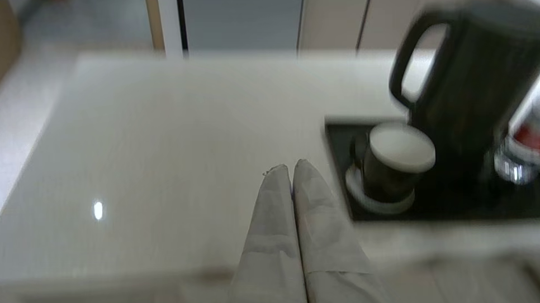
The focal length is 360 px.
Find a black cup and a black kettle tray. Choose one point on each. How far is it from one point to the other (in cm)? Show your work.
Black cup: pixel (399, 153), depth ≈ 49.4 cm
Black kettle tray: pixel (492, 200), depth ≈ 59.7 cm
Gap across the image ≈ 20.7 cm
Depth gap = 59.7 − 49.4 = 10.3 cm
Distance = √(gap across the image² + depth gap²) = √(20.7² + 10.3²) = 23.1 cm
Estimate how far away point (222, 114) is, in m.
0.724
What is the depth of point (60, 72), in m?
2.395
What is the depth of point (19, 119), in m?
2.050
